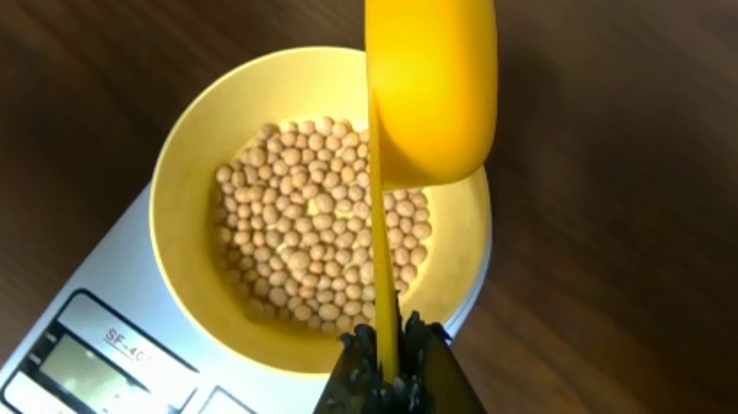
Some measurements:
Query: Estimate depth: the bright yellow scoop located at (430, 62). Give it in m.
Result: 0.11 meters
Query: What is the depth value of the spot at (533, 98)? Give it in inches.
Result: 12 inches
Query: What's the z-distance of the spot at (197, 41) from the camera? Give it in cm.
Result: 30 centimeters
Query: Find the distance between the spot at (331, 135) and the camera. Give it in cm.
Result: 24 centimeters
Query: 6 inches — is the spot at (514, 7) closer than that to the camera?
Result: nope
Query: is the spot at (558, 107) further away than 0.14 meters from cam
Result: yep
